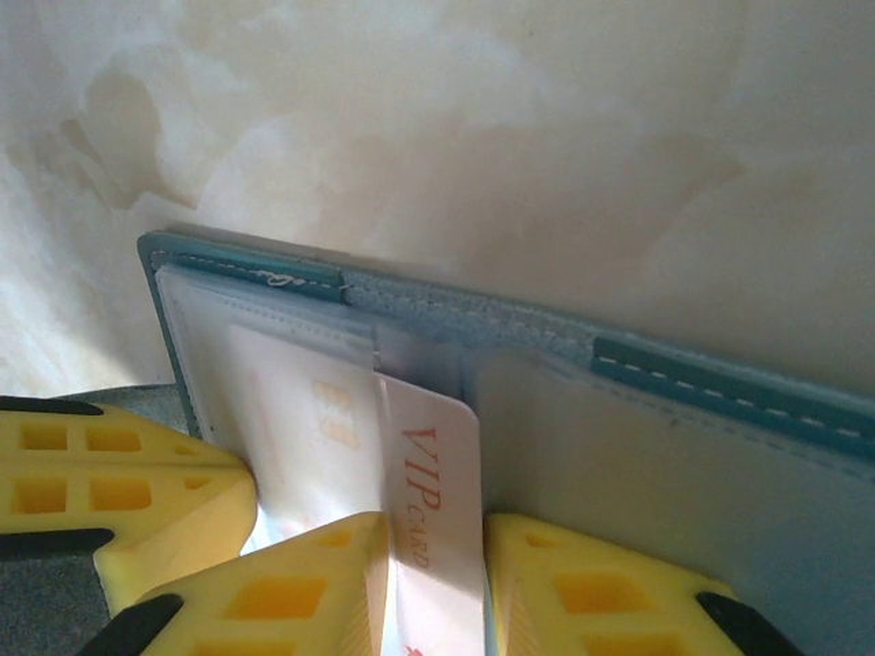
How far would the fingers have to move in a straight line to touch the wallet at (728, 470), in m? From the fingertips, the distance to the wallet at (728, 470) comes to 0.048 meters.
